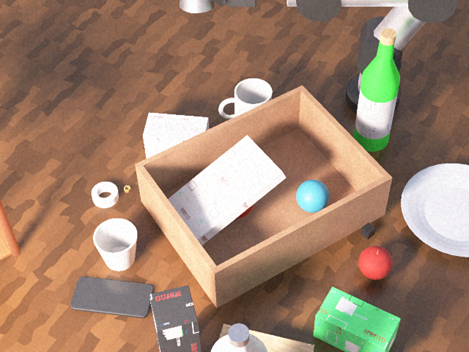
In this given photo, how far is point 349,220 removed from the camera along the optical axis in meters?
1.607

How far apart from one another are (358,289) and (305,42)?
27.50 inches

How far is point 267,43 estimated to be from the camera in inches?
79.10

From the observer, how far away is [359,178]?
5.510ft

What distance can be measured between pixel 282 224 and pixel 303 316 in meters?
0.210

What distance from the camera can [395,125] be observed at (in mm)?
1833

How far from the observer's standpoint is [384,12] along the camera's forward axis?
2.074 metres

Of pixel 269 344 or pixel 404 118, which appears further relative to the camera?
pixel 404 118

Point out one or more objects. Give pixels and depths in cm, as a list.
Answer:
- box (355, 324): 143.8 cm

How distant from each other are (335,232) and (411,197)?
19.2 centimetres

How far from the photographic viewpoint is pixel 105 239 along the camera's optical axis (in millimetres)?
1605

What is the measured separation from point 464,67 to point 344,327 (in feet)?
2.657

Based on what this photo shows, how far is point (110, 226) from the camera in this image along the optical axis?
1.595 meters

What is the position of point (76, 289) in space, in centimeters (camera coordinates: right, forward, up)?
(-30.0, 156.9, -21.5)

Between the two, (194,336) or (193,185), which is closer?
(194,336)

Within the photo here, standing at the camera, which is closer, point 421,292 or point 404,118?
point 421,292

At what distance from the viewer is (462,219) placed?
5.455 ft

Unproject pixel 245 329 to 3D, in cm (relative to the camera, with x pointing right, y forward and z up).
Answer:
(1.5, 117.0, -21.8)
